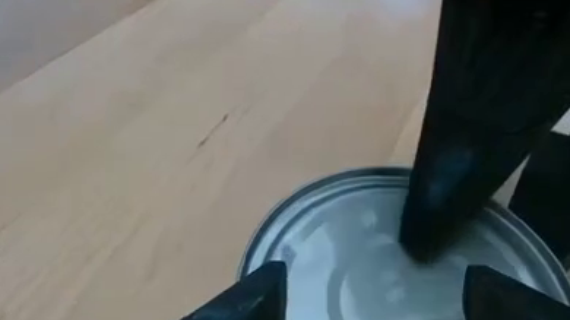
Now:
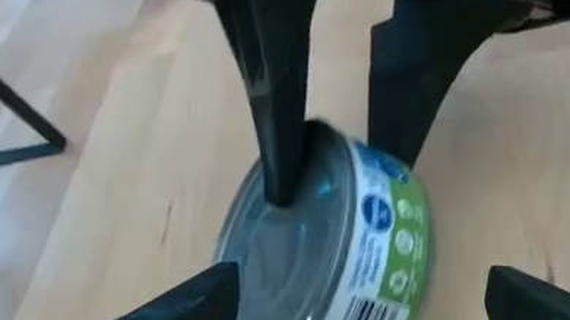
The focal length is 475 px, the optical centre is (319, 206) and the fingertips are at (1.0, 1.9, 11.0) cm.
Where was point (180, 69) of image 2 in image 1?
[297, 1]
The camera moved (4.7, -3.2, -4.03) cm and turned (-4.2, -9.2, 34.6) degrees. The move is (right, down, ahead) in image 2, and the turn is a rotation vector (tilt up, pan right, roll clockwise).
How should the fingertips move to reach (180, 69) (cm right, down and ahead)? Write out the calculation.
In image 1: (297, 1)
Lens distortion: small
With the camera's turn undone = (297, 1) rotated by (4.2, 9.2, -34.6) degrees = (244, -8)
Disparity in y = -8 - 69 = -77 px
Pixels from centre = -8 - 206 = -214 px
Depth = (focal length * move down - pixels from centre * move ahead) / disparity = (475 * (-3.2) - (-214) * (-4.03)) / (-77) = (-1520 - 862.42) / (-77) = -2382.42 / (-77) = 30.9 cm
Right of the camera = (x - centre x) * depth / focal length = (180 - 319) * 30.9 / 475 = -9.0 cm
Down from the camera = (y - centre y) * depth / focal length = (69 - 206) * 30.9 / 475 = -8.9 cm
From the fingertips = (right, down, depth) - fingertips = (-9.0, -8.9, 30.9) - (1.0, 1.9, 11.0) = (-10.0, -10.8, 19.9) cm
Between the fingers? no
